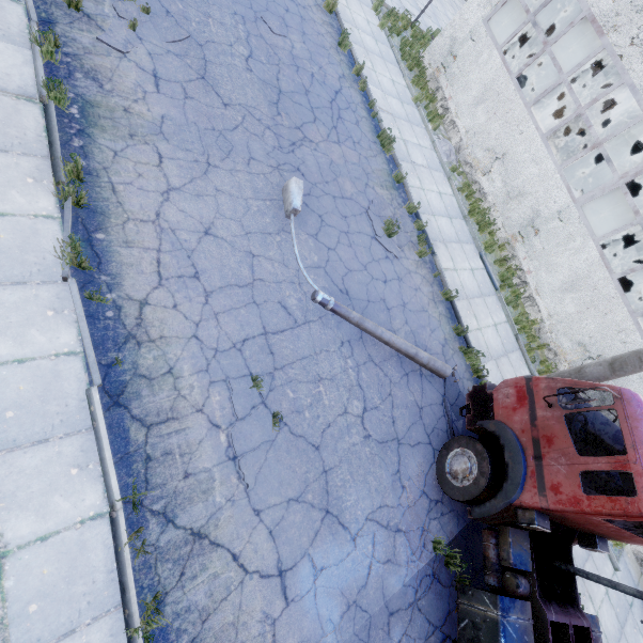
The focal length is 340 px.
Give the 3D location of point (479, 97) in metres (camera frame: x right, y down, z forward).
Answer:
(6.17, -8.77, 13.44)

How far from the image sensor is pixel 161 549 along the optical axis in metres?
4.23

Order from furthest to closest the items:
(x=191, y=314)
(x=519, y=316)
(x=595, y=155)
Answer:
(x=595, y=155) > (x=519, y=316) > (x=191, y=314)

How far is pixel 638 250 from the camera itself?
78.0 ft

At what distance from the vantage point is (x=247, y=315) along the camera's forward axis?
6043mm

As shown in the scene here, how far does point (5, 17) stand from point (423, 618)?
1210 cm

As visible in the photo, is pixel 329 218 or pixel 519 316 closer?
pixel 329 218

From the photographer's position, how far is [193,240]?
5.94m

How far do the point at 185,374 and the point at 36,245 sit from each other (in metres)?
2.60

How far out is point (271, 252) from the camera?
270 inches

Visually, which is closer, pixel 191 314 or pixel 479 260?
pixel 191 314

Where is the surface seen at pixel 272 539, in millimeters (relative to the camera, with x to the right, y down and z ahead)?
(-717, 3210, 5016)

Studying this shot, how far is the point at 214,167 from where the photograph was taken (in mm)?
6747

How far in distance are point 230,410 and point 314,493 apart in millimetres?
1986

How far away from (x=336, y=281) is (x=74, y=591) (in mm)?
6273

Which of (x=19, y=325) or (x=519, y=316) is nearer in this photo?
(x=19, y=325)

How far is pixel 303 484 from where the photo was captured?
558 cm

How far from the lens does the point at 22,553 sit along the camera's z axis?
356 cm

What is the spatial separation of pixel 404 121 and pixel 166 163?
970 centimetres

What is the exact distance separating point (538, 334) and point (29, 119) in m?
15.0

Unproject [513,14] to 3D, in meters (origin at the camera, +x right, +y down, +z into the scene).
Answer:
(8.04, -12.90, 14.41)

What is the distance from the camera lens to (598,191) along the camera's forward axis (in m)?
11.0

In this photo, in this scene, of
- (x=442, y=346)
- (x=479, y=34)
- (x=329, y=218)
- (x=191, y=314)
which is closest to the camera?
(x=191, y=314)
